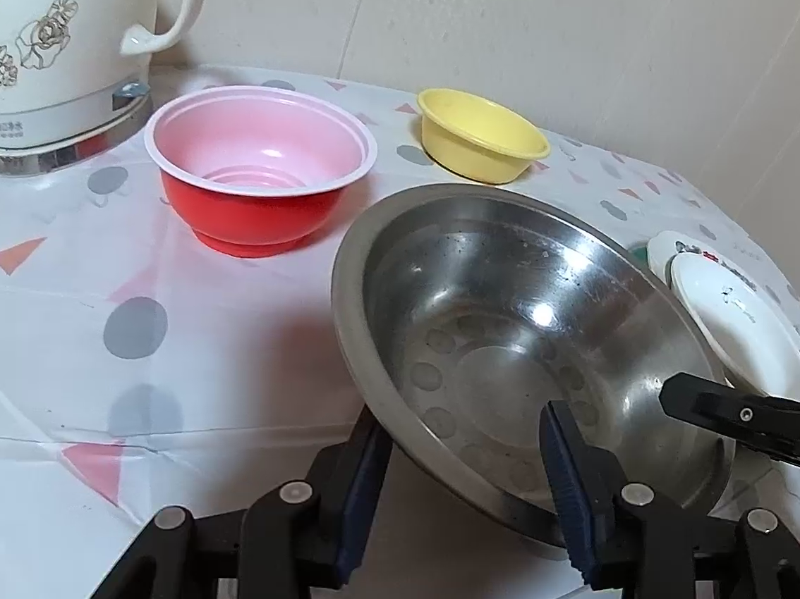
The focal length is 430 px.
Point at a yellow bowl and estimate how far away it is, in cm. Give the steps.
Location: (501, 149)
Opposite edges: (421, 114), (530, 162)
Size in the image = √((530 - 421)² + (162 - 114)²) = 119 px
True size ≈ 8.9 cm
Distance from the camera = focal length × true size / size in the image = 430 × 8.9 / 119 = 32.2 cm
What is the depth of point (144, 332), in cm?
13.9
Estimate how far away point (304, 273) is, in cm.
19.7
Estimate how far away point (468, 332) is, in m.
0.206
